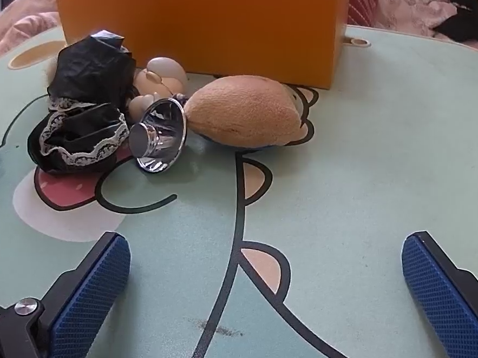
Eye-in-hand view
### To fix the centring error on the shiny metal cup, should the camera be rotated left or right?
left

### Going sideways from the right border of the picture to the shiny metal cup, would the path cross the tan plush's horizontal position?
yes

